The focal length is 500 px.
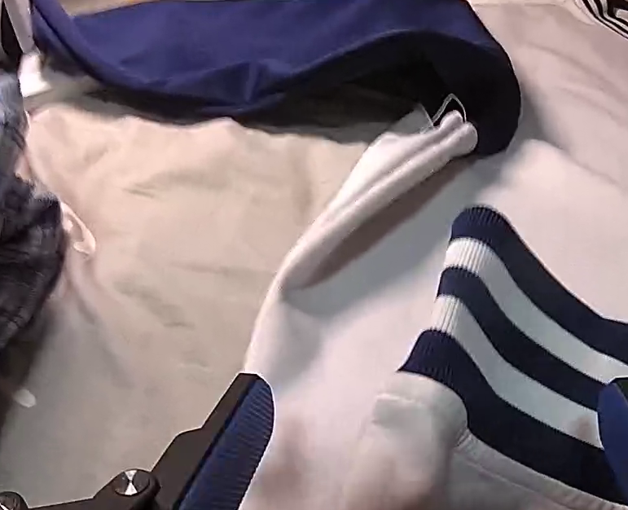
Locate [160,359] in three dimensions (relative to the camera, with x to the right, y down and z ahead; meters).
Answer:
(-0.059, 0.039, 0.180)

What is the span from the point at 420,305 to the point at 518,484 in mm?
79

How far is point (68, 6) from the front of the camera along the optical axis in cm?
45.4

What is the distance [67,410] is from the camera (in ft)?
0.554

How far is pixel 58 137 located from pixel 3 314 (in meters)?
0.134

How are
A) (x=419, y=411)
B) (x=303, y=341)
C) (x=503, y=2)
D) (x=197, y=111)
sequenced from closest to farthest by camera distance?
(x=419, y=411) < (x=303, y=341) < (x=197, y=111) < (x=503, y=2)

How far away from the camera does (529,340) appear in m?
0.153

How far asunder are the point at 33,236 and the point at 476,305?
0.611ft

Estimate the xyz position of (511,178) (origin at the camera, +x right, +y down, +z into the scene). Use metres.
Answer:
(0.098, -0.039, 0.236)

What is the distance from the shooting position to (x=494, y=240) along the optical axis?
6.14 inches

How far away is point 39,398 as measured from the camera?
0.171m

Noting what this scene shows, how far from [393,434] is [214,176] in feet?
0.533

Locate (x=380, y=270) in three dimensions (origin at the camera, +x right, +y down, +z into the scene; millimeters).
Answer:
(27, 6, 199)

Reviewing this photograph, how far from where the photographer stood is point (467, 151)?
0.231m

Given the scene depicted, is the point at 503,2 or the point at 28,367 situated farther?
the point at 503,2

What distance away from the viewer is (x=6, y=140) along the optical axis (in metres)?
0.157

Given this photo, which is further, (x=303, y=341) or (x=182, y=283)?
(x=182, y=283)

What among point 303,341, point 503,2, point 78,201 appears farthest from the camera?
point 503,2

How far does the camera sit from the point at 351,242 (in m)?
0.205

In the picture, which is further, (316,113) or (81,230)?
(316,113)

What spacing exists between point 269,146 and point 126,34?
163mm

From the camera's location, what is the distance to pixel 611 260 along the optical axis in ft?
0.641

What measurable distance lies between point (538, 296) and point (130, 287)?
16.1cm
